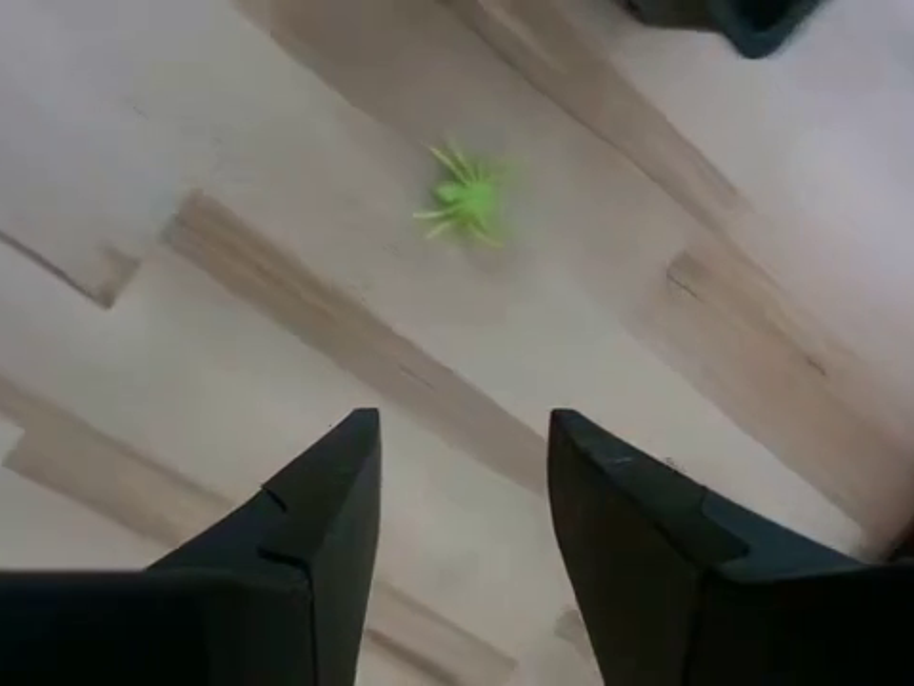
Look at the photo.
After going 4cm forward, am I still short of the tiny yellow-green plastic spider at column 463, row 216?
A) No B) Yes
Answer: B
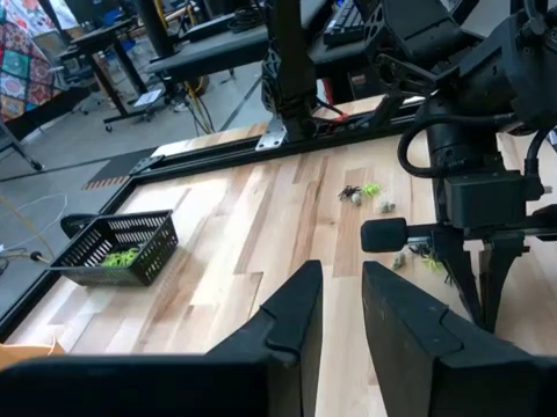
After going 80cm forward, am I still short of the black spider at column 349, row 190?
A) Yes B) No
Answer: B
